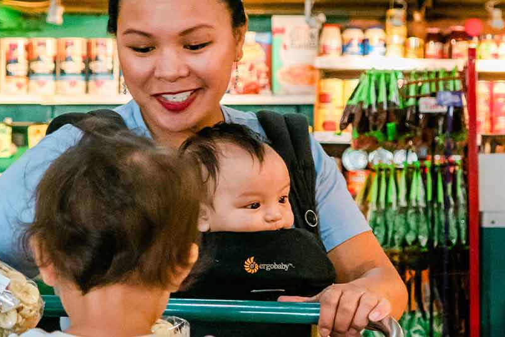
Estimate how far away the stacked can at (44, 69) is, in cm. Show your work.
Edges: (42, 37), (42, 95)
Physical size ≈ 30.1 cm
Apparent size = 95 − 37 = 58 px
Focal length ≈ 960 px
Depth = focal length × physical size / apparent size = 960 × 30.1 / 58 = 498.2 cm
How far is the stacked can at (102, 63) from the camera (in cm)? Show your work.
Edges: (104, 38), (105, 95)
Physical size ≈ 29.4 cm
Apparent size = √((105 − 104)² + (95 − 38)²) = 57 px
Depth = focal length × physical size / apparent size = 960 × 29.4 / 57 = 495.2 cm
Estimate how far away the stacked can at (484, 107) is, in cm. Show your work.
Edges: (483, 80), (482, 134)
Physical size ≈ 26.6 cm
Apparent size = √((483 − 482)² + (134 − 80)²) = 54 px
Depth = focal length × physical size / apparent size = 960 × 26.6 / 54 = 472.9 cm
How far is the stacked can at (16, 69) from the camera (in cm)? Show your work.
Edges: (15, 37), (14, 94)
Physical size ≈ 30.0 cm
Apparent size = √((15 − 14)² + (94 − 37)²) = 57 px
Depth = focal length × physical size / apparent size = 960 × 30.0 / 57 = 505.3 cm
